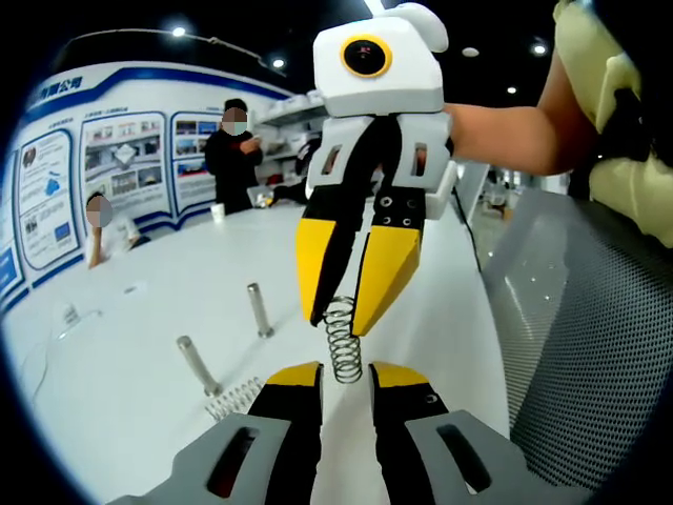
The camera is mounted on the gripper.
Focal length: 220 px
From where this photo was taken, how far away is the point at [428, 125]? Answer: 10 cm
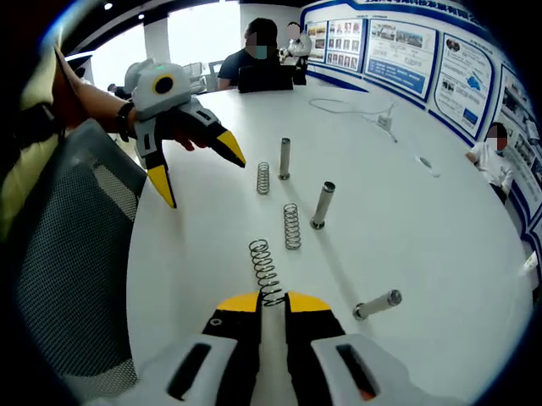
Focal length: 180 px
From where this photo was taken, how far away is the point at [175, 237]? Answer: 18 cm
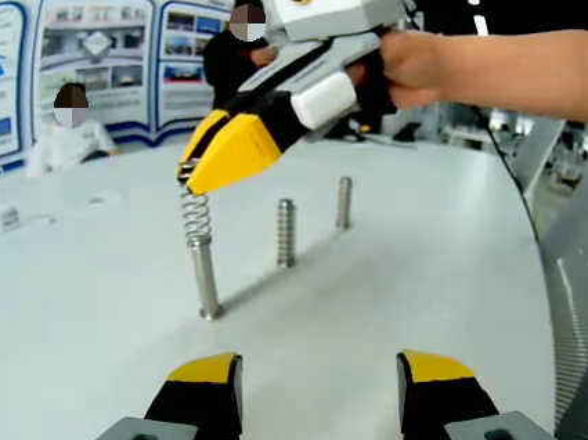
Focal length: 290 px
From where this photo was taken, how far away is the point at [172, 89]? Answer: 210 cm
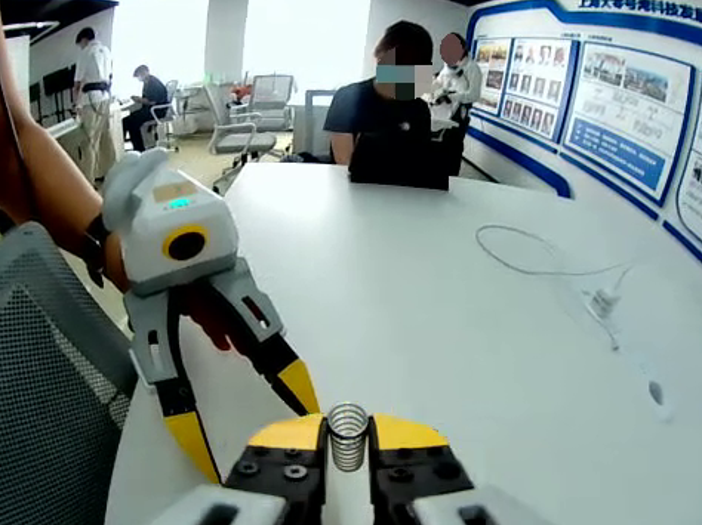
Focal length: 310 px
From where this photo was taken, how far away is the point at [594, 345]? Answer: 31 cm
